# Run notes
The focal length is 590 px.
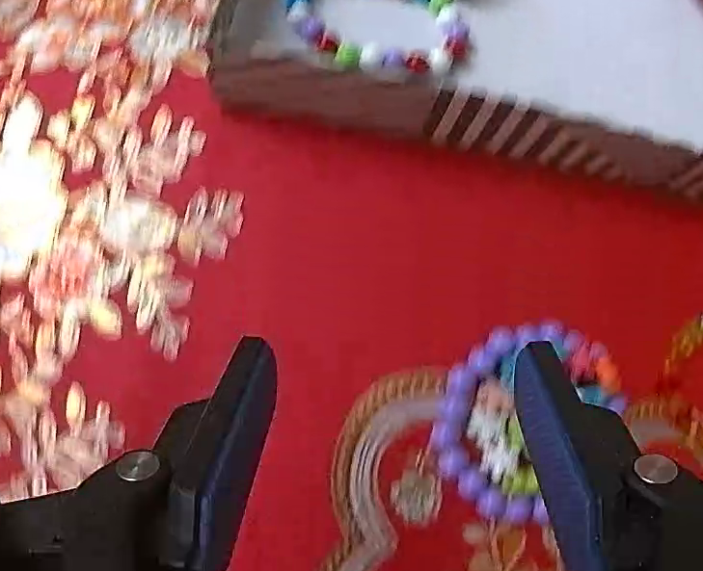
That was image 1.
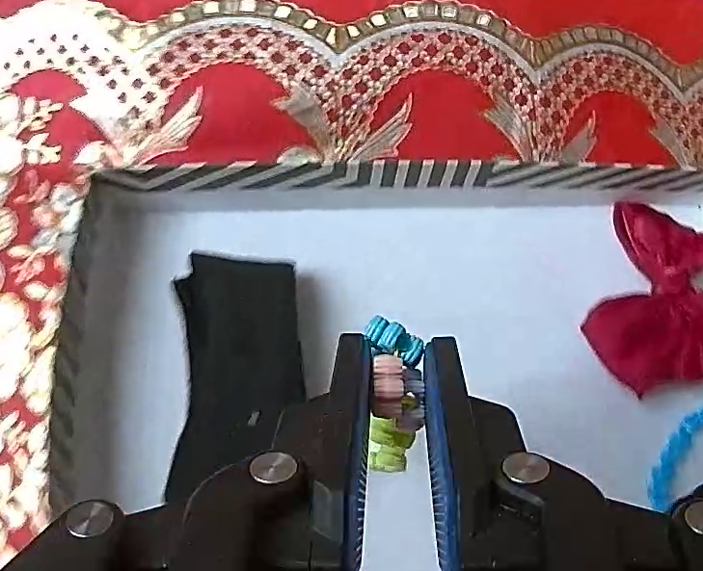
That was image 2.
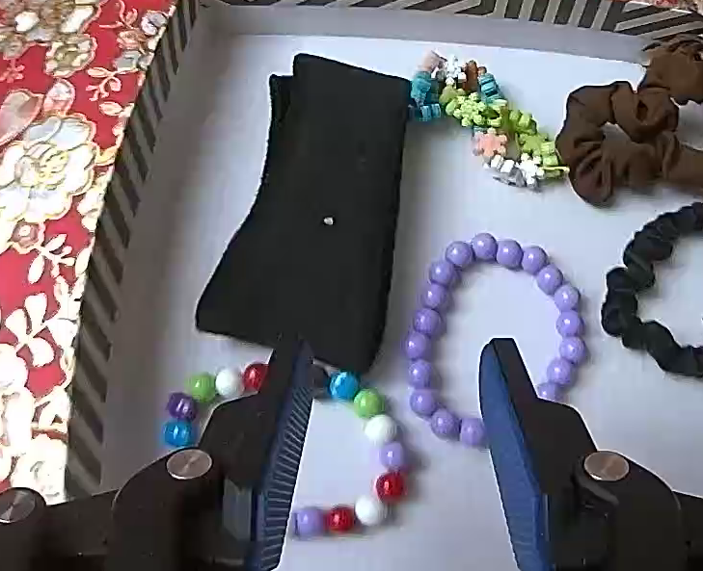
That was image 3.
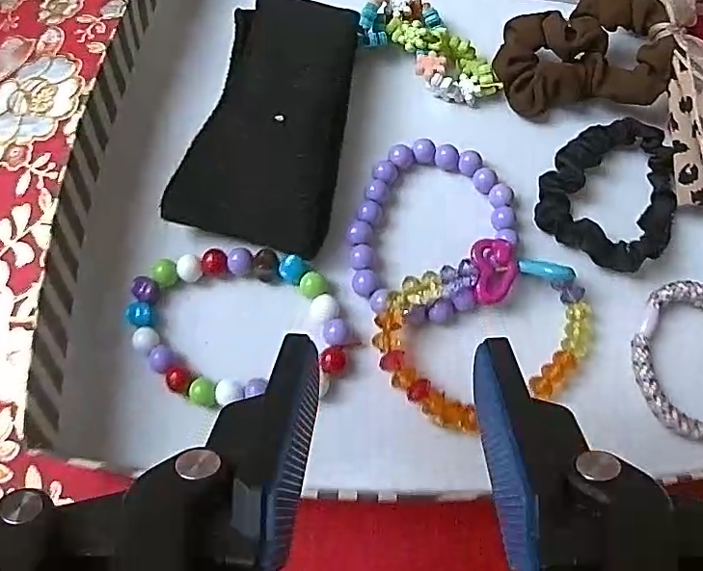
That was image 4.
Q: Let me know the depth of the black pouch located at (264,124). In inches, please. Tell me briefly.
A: Estimated at 7.8 inches.
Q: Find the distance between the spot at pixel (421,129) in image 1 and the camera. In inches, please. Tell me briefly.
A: 8.2 inches.
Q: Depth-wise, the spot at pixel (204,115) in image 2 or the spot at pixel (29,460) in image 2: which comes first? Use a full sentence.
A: It looks like the spot at pixel (29,460) in image 2 is nearer.
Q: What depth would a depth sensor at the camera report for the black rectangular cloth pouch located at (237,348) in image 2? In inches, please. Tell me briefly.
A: 9.0 inches from the camera.
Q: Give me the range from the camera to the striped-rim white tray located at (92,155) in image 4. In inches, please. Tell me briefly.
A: It's about 7.8 inches away.
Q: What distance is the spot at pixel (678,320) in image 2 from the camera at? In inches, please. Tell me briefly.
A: Looks like 9.9 inches.
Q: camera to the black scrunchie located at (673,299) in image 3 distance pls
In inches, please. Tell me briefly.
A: Roughly 8.0 inches from the viewpoint.
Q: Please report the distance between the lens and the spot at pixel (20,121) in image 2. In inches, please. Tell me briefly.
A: Close to 11.1 inches.
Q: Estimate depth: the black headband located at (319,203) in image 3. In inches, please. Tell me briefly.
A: That's 7.2 inches.
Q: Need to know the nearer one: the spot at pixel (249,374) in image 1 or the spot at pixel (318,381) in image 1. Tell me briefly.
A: That's the spot at pixel (249,374) in image 1.
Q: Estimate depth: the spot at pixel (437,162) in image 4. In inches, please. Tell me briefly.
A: 8.8 inches.
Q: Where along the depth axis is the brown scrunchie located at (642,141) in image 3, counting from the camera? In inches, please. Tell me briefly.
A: I'd say 8.0 inches.
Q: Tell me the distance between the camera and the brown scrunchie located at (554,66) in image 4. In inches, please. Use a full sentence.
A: The camera is 8.7 inches from the brown scrunchie located at (554,66) in image 4.
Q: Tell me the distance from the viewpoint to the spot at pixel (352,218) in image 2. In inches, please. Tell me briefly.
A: Approximately 11.2 inches.
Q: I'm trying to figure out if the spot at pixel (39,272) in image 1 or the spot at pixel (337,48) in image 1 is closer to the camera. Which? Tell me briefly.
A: The spot at pixel (39,272) in image 1 is in front.
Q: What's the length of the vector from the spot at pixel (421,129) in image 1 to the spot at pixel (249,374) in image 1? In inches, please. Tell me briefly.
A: My estimate is 5.1 inches.
